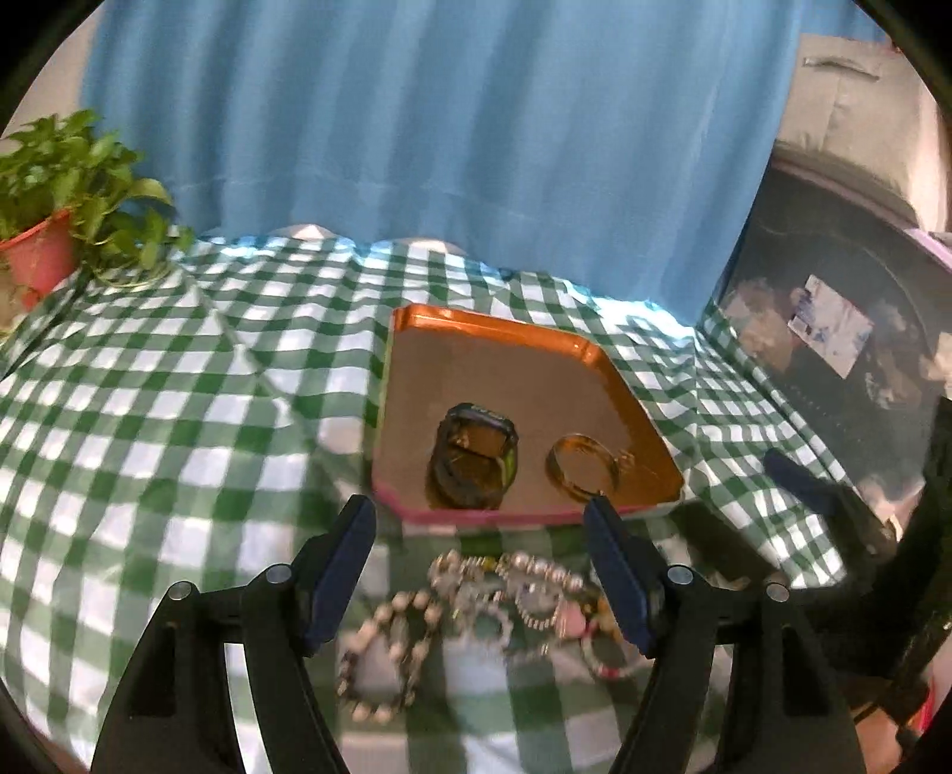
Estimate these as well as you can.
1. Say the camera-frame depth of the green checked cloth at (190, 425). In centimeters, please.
Around 21.1 centimeters
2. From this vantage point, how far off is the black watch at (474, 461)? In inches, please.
Around 10.3 inches
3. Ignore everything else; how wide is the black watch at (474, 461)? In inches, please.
Around 2.3 inches
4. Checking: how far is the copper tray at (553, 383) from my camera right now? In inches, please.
Around 14.8 inches
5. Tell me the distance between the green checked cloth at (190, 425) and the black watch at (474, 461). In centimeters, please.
Around 21.9 centimeters
